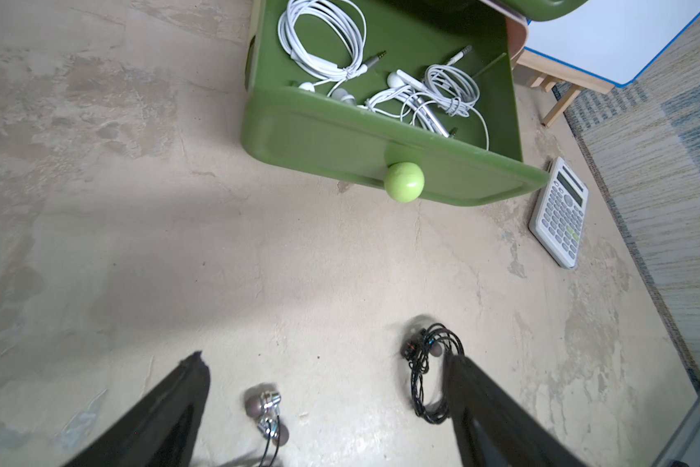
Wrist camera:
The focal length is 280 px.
Horizontally in the image, the calculator is, relative to the light-green knob, to the right.
Pushing the calculator to the light-green knob moves it, in depth from the camera, closer
